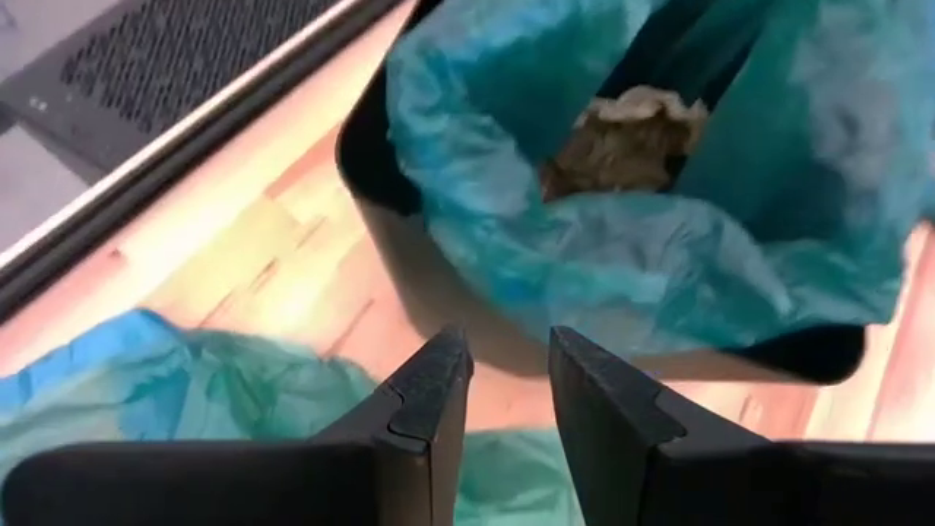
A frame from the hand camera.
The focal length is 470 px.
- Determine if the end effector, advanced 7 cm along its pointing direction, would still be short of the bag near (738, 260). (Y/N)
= N
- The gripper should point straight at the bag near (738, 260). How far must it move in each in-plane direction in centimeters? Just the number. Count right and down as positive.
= (6.9, -1.0)
